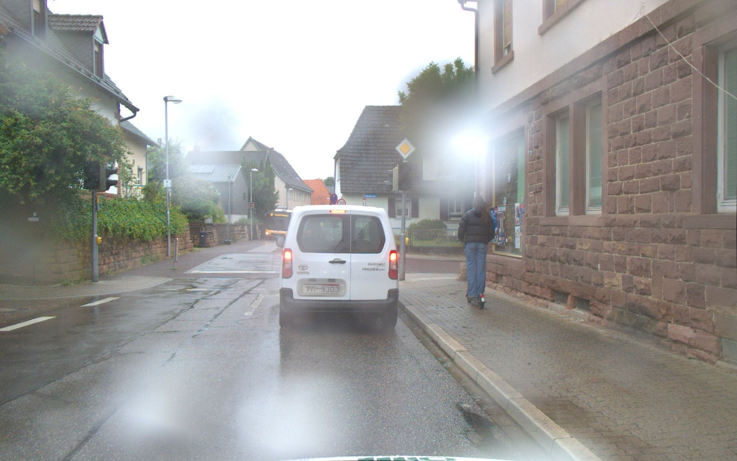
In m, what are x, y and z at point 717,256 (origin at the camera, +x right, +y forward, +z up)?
(3.34, 6.02, -0.28)

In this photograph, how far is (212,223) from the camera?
41.6 m

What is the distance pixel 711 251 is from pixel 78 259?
1484 centimetres

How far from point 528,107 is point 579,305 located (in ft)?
12.6

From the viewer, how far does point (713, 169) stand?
628 cm

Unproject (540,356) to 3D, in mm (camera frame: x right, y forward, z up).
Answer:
(1854, 6930, -1382)

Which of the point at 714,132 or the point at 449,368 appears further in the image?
the point at 449,368

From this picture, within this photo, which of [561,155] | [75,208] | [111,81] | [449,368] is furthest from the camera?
[111,81]

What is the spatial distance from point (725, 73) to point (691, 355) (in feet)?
9.01

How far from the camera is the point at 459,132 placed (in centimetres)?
3370

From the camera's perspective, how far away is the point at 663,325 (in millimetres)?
6993

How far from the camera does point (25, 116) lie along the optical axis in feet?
44.5

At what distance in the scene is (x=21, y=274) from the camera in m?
15.2

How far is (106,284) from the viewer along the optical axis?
16.2 metres

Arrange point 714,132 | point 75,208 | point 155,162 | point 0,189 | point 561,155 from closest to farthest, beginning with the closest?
point 714,132 → point 561,155 → point 0,189 → point 75,208 → point 155,162

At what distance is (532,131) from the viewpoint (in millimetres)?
11222

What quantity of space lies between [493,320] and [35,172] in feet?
35.1

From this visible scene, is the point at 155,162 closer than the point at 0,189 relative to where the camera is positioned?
No

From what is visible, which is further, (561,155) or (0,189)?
(0,189)

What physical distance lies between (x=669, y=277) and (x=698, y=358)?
953 mm

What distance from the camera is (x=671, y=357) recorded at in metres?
6.42

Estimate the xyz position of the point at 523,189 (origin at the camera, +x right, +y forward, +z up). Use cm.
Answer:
(298, 1236, 71)

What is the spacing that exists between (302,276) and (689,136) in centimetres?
511
